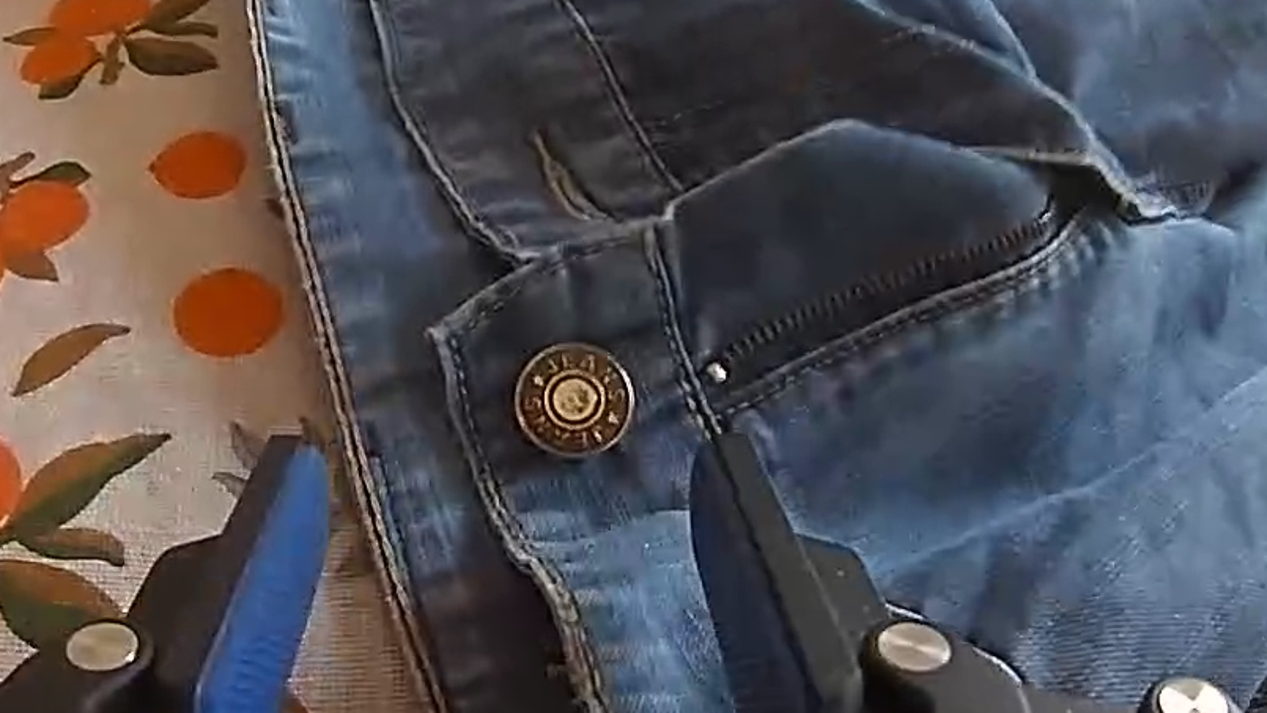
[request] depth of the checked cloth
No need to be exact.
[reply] no checked cloth visible
[request] At which pixel can you see the brass button, and how far away, in inches?
[reply] (575, 400), 6 inches
